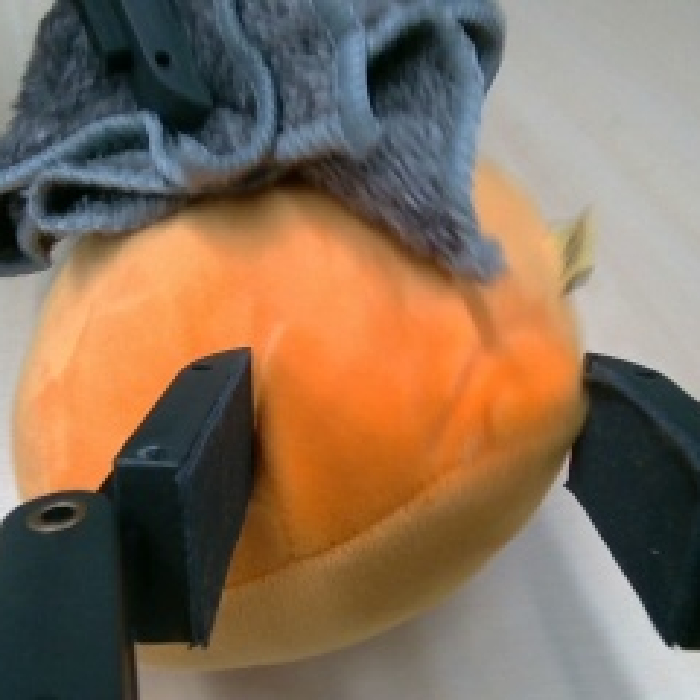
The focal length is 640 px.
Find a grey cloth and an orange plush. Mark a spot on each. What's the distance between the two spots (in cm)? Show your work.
Grey cloth: at (345, 80), depth: about 8.9 cm
Orange plush: at (418, 401), depth: about 8.9 cm
Gap in the image plane: about 4.6 cm
Depth gap = 8.9 - 8.9 = 0.0 cm
Distance = sqrt(gap in the image plane^2 + depth gap^2) = sqrt(4.6^2 + 0.0^2) = 4.6 cm
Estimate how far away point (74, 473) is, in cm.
9.5
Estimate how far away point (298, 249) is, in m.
0.096
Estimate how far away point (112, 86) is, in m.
0.128
